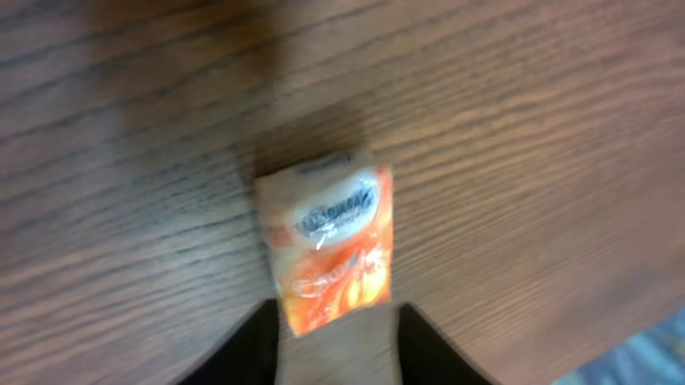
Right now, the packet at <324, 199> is 4.4 cm from the gripper tips.
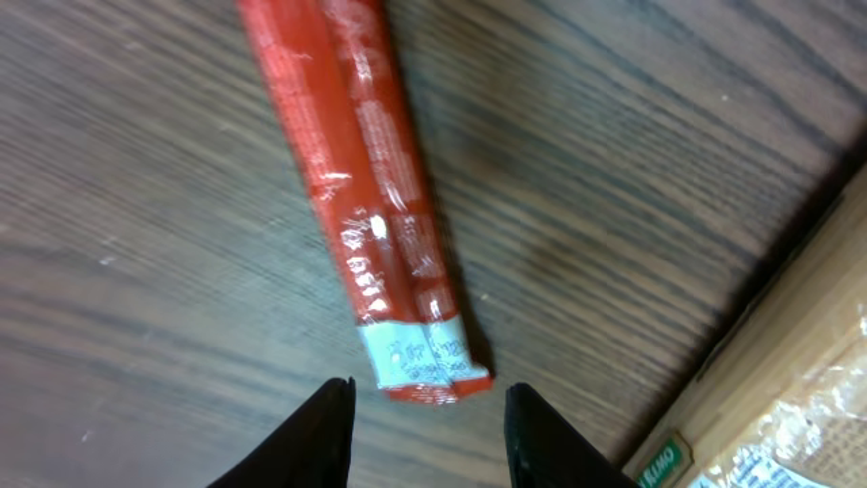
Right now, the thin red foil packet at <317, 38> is 7.9 cm from the gripper tips.
